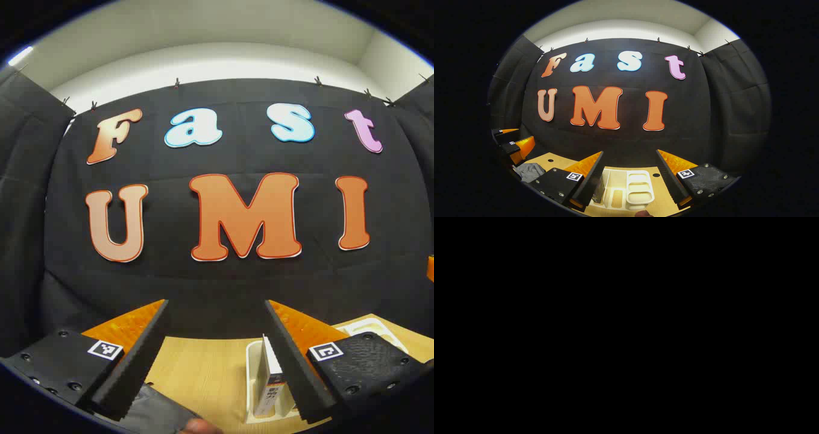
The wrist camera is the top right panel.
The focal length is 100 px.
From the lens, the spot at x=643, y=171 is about 357 mm away.
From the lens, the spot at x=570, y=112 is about 618 mm away.
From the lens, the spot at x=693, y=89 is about 639 mm away.
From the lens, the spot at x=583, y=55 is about 639 mm away.
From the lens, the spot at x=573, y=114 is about 616 mm away.
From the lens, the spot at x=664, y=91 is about 633 mm away.
